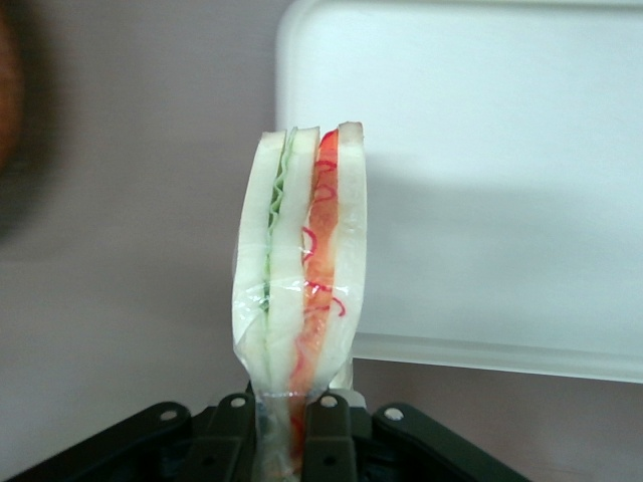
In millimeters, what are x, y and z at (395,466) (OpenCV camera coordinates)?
(19, 60, 106)

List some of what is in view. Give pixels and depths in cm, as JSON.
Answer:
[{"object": "tray", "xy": [482, 181], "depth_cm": 27.8}]

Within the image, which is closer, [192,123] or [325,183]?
[325,183]

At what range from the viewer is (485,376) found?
33.6cm

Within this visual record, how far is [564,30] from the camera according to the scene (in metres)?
0.241

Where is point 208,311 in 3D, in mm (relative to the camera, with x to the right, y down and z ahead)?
(-100, 57, 337)

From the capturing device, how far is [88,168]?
0.978ft

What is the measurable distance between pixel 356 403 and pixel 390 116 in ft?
0.664

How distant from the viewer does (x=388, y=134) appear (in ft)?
0.894

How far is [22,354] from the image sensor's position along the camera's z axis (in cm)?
37.1

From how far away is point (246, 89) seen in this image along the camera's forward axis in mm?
270

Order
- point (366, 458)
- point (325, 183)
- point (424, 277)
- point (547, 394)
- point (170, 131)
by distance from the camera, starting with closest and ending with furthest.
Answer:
1. point (366, 458)
2. point (325, 183)
3. point (170, 131)
4. point (424, 277)
5. point (547, 394)

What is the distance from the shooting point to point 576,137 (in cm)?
26.2

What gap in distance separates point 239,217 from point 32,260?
0.190 meters

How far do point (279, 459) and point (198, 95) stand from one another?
243mm

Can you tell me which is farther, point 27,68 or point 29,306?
point 29,306

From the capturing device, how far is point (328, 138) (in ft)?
0.568

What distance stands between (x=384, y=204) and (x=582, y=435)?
11.11 inches
